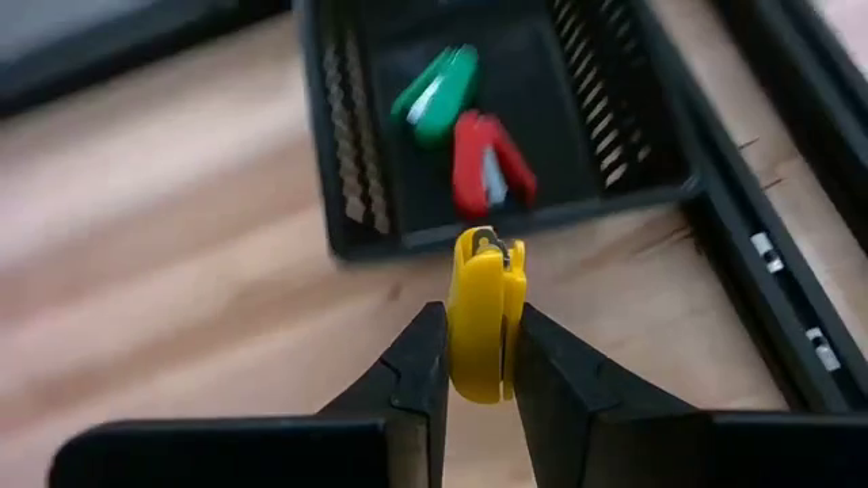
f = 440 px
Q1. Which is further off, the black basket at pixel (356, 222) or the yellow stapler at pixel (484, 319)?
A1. the black basket

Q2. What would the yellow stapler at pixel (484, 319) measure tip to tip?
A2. 1.5 in

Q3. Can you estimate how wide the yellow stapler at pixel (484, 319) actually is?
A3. 0.6 in

